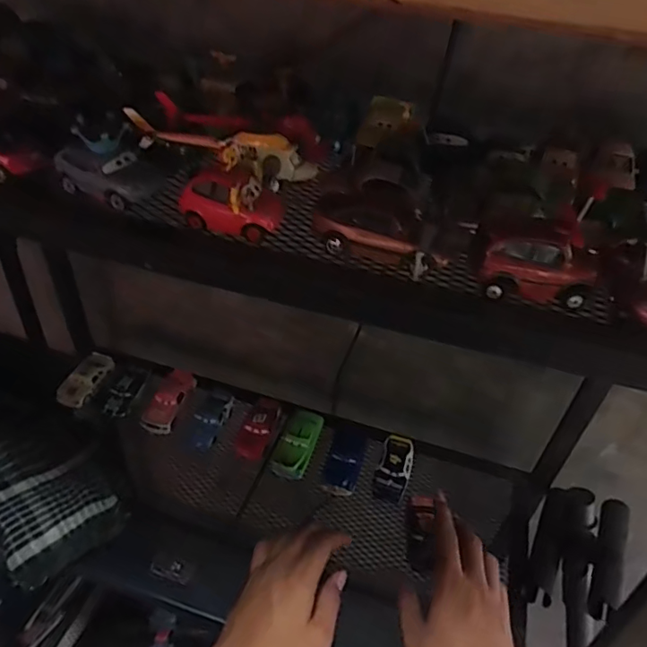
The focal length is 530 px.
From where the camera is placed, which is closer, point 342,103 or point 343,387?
point 342,103

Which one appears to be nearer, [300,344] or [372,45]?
[372,45]

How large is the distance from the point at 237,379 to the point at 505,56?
0.511m

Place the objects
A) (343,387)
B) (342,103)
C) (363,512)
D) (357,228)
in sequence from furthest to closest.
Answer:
(343,387)
(363,512)
(342,103)
(357,228)

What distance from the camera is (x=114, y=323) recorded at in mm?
697

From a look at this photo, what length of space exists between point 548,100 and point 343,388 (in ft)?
1.192

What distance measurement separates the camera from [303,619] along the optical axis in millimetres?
405

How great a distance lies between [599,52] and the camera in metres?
0.357

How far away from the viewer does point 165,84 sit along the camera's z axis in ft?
1.238

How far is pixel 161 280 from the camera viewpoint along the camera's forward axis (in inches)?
23.96

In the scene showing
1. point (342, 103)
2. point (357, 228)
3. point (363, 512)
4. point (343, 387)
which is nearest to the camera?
point (357, 228)

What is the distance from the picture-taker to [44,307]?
645mm

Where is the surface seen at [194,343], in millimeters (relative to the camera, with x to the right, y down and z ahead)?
(-169, 26, 699)

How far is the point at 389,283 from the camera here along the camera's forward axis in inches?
9.79

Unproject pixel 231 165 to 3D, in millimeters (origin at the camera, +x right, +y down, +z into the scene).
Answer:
(-43, -74, 248)

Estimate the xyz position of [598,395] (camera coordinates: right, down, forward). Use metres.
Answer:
(0.248, 0.065, 0.480)

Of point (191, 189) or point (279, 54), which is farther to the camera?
point (279, 54)

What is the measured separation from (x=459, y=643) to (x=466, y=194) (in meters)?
0.323

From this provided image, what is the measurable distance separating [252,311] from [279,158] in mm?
370

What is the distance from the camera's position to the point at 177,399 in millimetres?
602

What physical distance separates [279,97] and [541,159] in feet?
0.551

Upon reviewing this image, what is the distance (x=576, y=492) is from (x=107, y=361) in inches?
20.66

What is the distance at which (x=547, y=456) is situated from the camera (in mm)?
550
